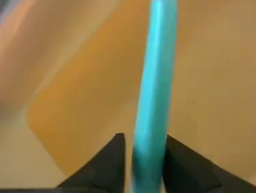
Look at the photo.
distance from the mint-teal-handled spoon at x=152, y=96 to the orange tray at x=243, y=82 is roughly 93 mm
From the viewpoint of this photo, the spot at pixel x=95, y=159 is 75 mm away.
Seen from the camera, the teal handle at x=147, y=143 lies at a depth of 86 mm.
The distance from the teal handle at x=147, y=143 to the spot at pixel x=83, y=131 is 106 mm.
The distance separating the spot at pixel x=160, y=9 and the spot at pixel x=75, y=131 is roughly 126 mm.
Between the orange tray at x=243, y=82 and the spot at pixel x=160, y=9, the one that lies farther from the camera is the orange tray at x=243, y=82.
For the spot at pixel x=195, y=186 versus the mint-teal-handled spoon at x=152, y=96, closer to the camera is the spot at pixel x=195, y=186.
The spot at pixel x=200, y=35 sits 160 mm from the camera.
